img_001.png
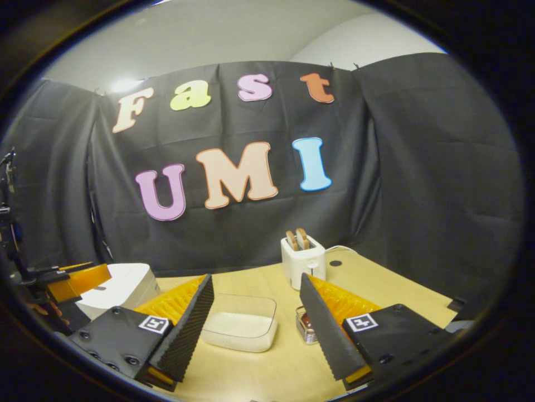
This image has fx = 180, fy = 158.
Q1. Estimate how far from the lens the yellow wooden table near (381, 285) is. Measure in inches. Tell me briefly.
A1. Looks like 18.8 in.

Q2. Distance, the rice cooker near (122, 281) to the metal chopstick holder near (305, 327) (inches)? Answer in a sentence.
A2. That's roughly 19.9 in.

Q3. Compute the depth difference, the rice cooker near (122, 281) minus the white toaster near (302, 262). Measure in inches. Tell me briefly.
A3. -8.2 in, approximately.

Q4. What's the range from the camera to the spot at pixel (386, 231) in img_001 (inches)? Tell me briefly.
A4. About 34.9 in from the camera.

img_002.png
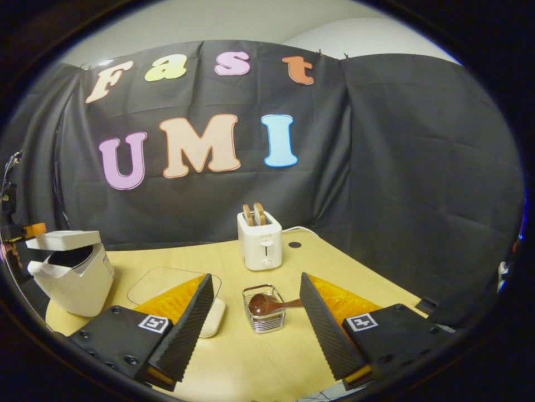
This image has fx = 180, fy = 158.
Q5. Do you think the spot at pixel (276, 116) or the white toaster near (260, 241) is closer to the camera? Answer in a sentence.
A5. It's the white toaster near (260, 241).

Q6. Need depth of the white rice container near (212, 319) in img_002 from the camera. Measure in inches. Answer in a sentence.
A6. I'd estimate 11.8 in.

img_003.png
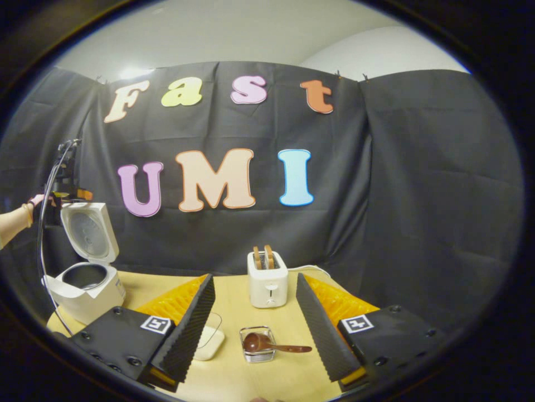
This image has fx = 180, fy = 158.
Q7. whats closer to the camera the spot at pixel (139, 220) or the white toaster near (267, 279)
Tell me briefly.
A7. The white toaster near (267, 279), I think.

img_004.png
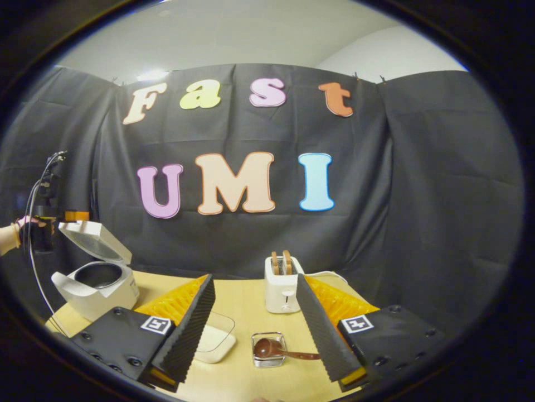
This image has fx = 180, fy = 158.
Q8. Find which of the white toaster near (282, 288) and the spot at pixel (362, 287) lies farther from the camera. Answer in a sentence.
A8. The spot at pixel (362, 287) is deeper.

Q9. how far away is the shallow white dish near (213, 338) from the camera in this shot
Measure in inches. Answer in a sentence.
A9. I'd estimate 13.7 in.

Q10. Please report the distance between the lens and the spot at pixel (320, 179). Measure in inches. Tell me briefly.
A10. Approximately 32.2 in.

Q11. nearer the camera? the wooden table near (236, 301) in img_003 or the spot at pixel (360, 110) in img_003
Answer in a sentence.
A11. It's the wooden table near (236, 301) in img_003.

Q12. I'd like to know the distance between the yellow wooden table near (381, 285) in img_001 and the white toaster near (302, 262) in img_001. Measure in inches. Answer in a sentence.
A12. I'd say 12.9 in.

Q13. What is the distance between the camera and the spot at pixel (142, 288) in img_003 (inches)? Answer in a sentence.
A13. The camera is 20.9 in from the spot at pixel (142, 288) in img_003.

